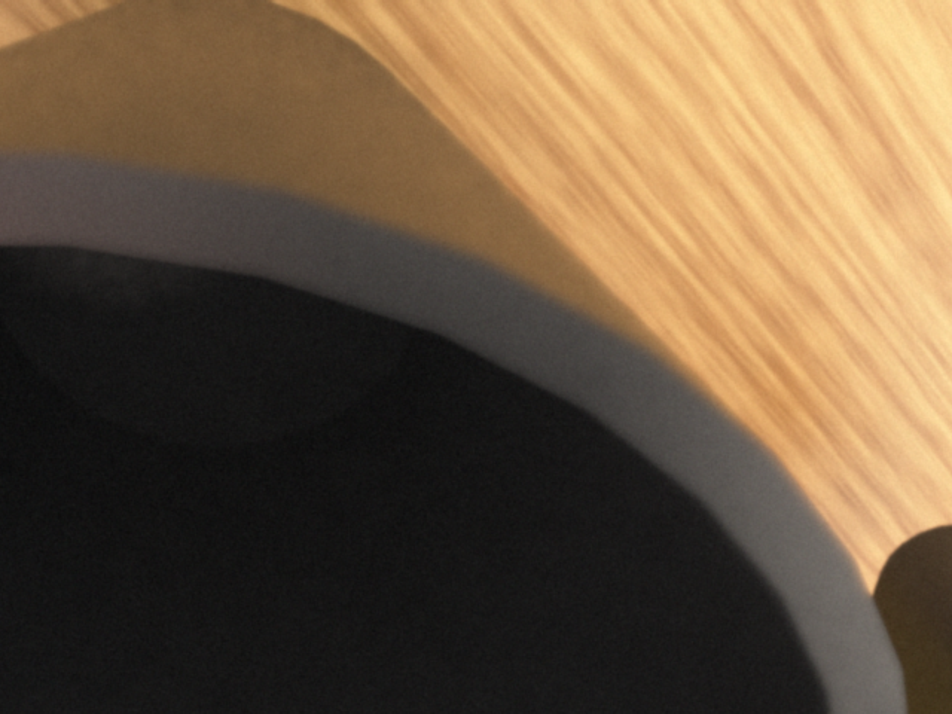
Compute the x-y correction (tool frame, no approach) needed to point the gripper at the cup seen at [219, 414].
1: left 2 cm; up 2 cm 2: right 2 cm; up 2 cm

1

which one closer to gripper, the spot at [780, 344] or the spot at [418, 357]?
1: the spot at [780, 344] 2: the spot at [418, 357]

2

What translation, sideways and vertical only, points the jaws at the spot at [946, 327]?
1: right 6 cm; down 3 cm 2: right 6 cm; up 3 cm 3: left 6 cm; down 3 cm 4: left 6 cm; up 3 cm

2

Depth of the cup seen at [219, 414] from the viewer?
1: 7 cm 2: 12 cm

2

